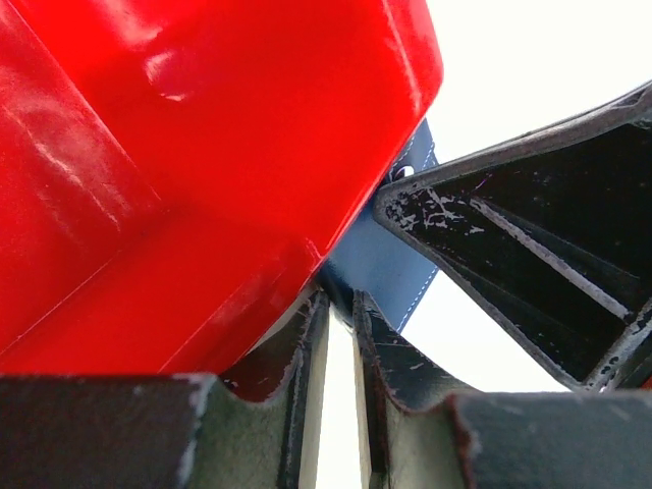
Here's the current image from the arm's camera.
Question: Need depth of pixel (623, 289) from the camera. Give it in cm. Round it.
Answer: 10 centimeters

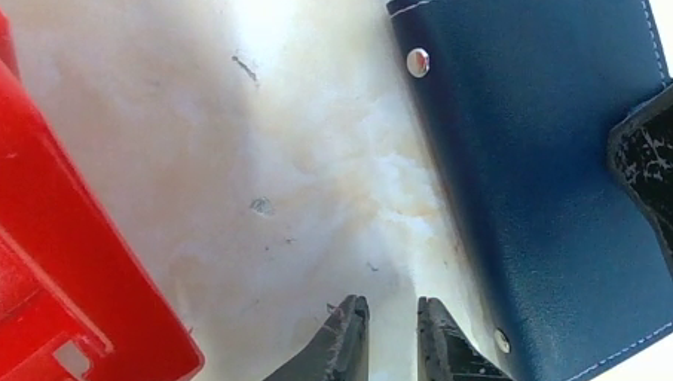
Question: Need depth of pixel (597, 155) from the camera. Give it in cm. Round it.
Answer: 16 centimeters

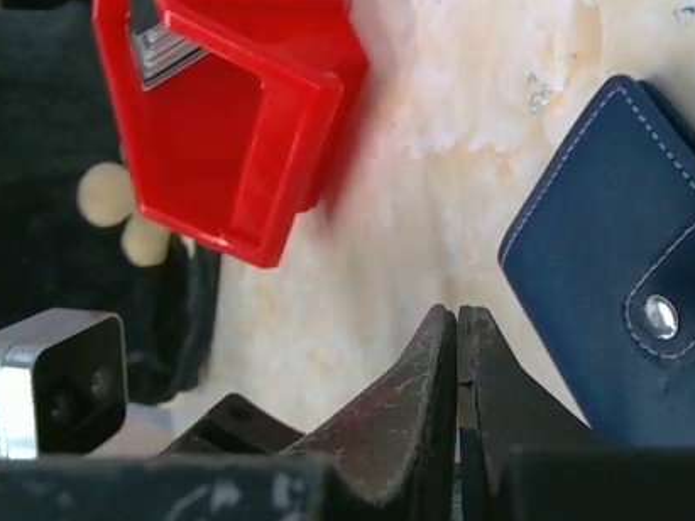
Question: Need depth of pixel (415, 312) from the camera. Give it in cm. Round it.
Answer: 29 centimeters

